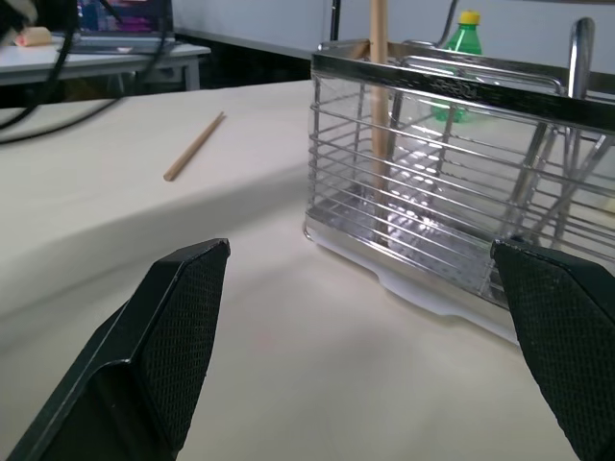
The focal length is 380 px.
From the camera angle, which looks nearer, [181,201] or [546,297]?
[546,297]

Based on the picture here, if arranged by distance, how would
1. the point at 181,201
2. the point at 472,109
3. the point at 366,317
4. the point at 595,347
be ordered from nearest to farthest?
the point at 595,347 → the point at 472,109 → the point at 366,317 → the point at 181,201

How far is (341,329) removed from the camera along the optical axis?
0.763ft

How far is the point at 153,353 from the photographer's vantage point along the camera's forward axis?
0.199ft

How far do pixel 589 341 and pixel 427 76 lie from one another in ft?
0.495

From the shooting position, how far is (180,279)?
72 millimetres

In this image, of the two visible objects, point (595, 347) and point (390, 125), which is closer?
point (595, 347)

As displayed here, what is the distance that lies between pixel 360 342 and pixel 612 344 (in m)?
0.171

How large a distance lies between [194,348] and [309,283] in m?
0.196

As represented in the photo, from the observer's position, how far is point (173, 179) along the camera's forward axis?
16.05 inches

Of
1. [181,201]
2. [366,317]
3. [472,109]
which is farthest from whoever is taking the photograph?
[181,201]

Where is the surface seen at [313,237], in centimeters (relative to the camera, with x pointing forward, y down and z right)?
(30.6, 0.6, 0.9)

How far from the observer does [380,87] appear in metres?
0.201

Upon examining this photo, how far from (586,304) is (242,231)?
27.8cm

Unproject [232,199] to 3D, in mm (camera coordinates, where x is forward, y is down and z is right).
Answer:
(373, -31, -69)

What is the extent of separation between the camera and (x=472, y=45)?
1.851 ft

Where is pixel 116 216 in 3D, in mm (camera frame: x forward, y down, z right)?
(337, -12, -166)

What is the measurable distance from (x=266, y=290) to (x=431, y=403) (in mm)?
125

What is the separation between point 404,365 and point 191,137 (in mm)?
422

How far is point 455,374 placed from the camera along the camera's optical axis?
206 mm

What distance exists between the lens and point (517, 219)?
20.1cm

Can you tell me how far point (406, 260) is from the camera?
25.1 cm

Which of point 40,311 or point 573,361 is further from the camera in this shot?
point 40,311
